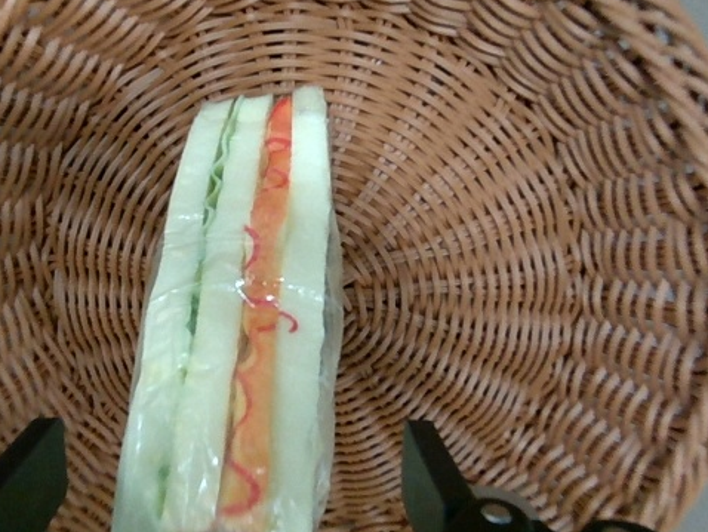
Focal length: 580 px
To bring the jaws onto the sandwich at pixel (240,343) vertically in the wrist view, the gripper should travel 2.8 centimeters up.
